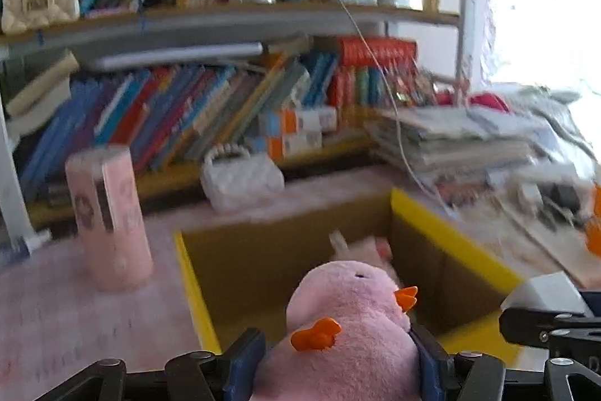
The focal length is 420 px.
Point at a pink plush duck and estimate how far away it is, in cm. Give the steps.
Location: (348, 352)
Opposite edges: (267, 353), (418, 356)
Size in the image = sqrt((418 - 267)**2 + (356 - 353)**2) = 151 px
Physical size ~ 4.4 cm
Distance = focal length * physical size / size in the image = 420 * 4.4 / 151 = 12.2 cm
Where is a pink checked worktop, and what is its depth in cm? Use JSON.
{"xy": [28, 324], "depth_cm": 39.2}
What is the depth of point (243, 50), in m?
0.691
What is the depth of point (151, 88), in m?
0.636
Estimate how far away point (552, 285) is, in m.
0.199
